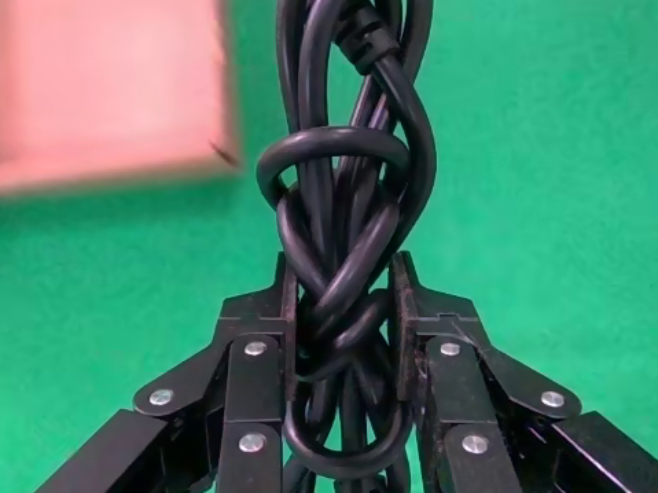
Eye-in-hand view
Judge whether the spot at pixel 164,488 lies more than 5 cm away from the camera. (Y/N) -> Y.
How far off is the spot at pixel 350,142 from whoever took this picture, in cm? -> 13.3 cm.
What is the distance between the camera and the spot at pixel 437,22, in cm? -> 35.6 cm.
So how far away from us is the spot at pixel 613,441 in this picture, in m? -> 0.097 m.
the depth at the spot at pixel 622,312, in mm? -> 342 mm.
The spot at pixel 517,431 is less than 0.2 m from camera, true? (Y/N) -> Y.
